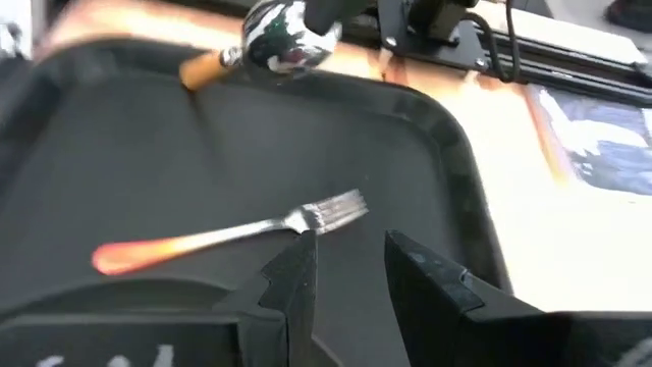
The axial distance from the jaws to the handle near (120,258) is 3.1 inches.
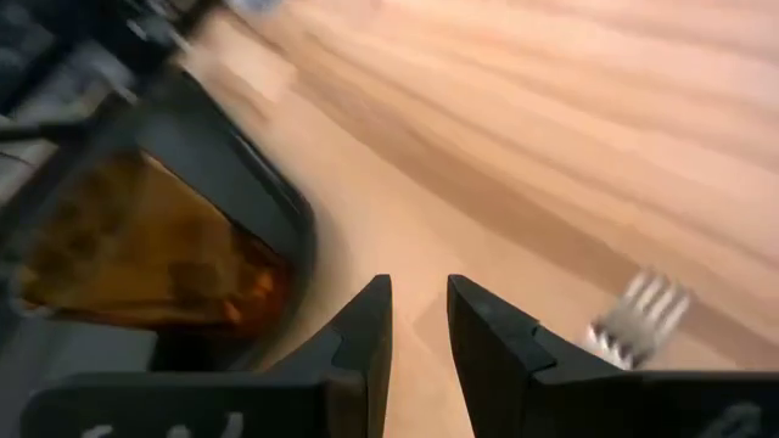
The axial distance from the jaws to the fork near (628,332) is 1.6 inches.
